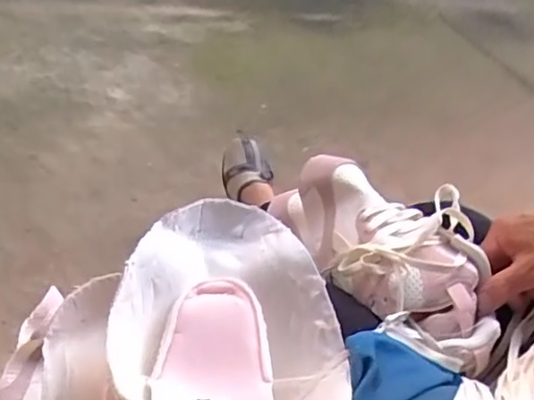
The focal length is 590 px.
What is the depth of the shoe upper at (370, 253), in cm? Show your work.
Opposite edges: (270, 201), (488, 360)
Real size ≈ 25.0 cm
Size in the image = √((488 - 270)² + (360 - 201)²) = 270 px
Distance from the camera = focal length × real size / size in the image = 590 × 25.0 / 270 = 54.6 cm
